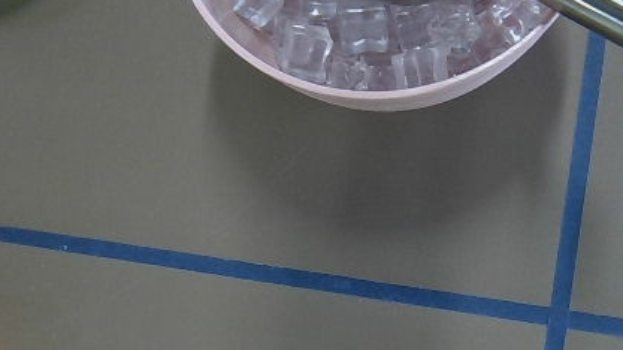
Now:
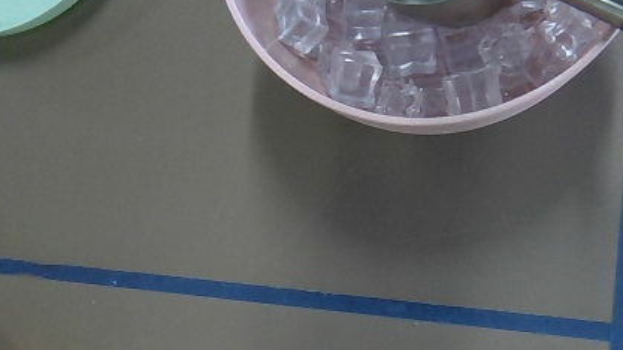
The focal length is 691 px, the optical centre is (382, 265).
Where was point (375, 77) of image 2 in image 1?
[327, 52]
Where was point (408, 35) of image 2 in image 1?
[361, 12]
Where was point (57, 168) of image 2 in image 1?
[13, 131]
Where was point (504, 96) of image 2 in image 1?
[450, 75]
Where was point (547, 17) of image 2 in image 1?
[497, 1]
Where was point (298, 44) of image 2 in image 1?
[254, 17]
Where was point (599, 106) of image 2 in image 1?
[550, 95]
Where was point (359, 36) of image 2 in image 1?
[315, 12]
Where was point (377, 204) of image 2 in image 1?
[328, 180]
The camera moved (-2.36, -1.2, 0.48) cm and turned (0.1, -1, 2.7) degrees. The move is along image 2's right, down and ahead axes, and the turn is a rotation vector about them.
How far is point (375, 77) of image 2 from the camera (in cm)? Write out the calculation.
In image 1: (327, 52)
Lens distortion: small
With the camera's turn undone = (327, 52) rotated by (-0.1, 1, -2.7) degrees = (329, 56)
Disparity in x = 329 − 375 = -46 px
Pixels from centre = 329 − 382 = -53 px
Depth = (focal length × move right − pixels from centre × move ahead) / disparity = (691 × (-2.36) − (-53) × 0.48) / (-46) = (-1630.76 − (-25.44)) / (-46) = -1605.32 / (-46) = 34.9 cm
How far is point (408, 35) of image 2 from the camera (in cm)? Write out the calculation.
In image 1: (361, 12)
Lens distortion: small
With the camera's turn undone = (361, 12) rotated by (-0.1, 1, -2.7) degrees = (361, 14)
Disparity in x = 361 − 408 = -47 px
Pixels from centre = 361 − 382 = -21 px
Depth = (focal length × move right − pixels from centre × move ahead) / disparity = (691 × (-2.36) − (-21) × 0.48) / (-47) = (-1630.76 − (-10.08)) / (-47) = -1620.68 / (-47) = 34.5 cm
